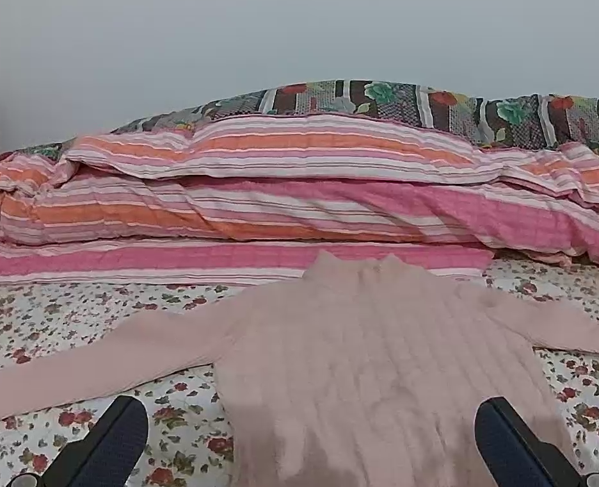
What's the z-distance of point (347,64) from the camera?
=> It's about 0.776 metres away.
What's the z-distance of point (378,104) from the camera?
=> It's about 0.714 metres away.
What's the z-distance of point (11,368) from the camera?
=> It's about 0.385 metres away.
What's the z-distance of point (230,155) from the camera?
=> It's about 0.628 metres away.
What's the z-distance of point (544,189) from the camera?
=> It's about 0.599 metres away.
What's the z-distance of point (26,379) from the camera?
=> It's about 0.373 metres away.
